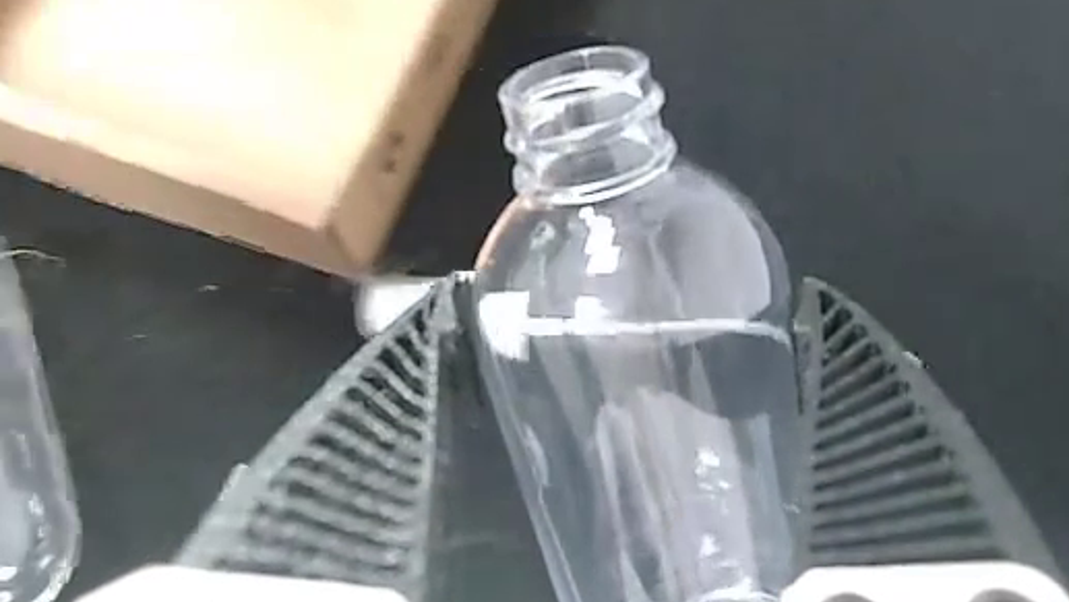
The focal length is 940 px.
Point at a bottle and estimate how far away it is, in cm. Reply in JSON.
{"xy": [631, 282], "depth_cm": 11.3}
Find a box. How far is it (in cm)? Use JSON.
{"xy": [236, 54], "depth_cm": 28.7}
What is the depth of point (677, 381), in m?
0.11
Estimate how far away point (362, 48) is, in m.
0.29
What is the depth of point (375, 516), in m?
0.09
